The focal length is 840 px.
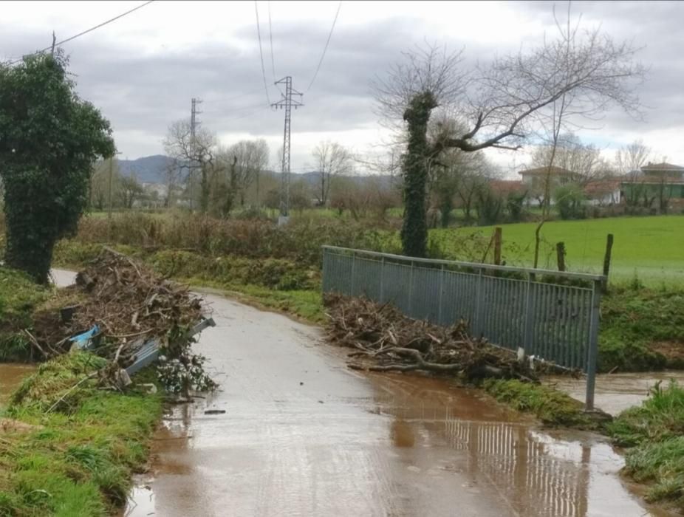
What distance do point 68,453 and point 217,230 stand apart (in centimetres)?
2514

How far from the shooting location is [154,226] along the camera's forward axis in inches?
1389

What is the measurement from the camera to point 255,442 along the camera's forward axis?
823cm

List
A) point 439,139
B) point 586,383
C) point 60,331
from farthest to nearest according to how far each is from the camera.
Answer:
point 439,139, point 60,331, point 586,383

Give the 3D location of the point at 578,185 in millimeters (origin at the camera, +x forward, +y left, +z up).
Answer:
(32000, -9061, 2813)

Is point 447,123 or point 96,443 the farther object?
point 447,123

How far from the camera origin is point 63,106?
2014 centimetres

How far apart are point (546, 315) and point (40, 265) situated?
13.6 m

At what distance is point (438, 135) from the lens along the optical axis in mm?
23641

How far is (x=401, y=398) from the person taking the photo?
1093 cm

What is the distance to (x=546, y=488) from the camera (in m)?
6.93

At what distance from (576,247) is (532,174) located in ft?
14.8

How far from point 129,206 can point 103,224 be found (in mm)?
35954

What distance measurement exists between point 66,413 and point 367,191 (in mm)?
36287

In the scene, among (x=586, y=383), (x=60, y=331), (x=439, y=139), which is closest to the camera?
(x=586, y=383)

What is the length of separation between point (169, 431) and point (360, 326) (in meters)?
7.10

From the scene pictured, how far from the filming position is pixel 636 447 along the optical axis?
26.2 feet

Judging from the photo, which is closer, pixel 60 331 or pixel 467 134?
pixel 60 331

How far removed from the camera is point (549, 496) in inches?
264

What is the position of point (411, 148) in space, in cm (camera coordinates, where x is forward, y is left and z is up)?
(2342, -196, 307)

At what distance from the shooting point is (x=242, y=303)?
911 inches

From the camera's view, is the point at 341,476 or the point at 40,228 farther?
the point at 40,228

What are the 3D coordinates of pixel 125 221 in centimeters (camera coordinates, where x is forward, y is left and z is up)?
(3731, 968, 163)
